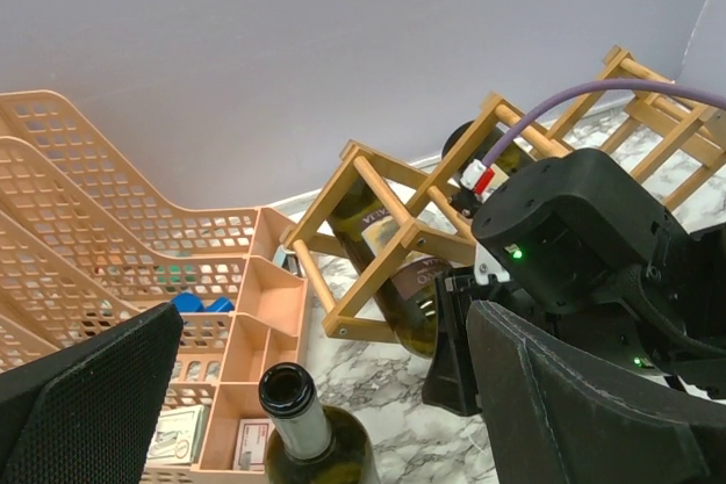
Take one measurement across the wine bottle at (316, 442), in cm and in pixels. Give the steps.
True span ≈ 6.6 cm
Opposite edges: (267, 446), (369, 438)
Span in pixels = √((369 - 267)² + (446 - 438)²) = 102 px
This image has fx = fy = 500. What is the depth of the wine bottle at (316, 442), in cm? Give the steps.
Distance from the camera = focal length × true span / span in pixels = 500 × 6.6 / 102 = 32.4 cm
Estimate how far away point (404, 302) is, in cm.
42.0
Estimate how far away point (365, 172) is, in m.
0.44
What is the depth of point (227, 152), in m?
0.69
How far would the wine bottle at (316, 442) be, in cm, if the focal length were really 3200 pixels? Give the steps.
Distance from the camera = focal length × true span / span in pixels = 3200 × 6.6 / 102 = 207.1 cm
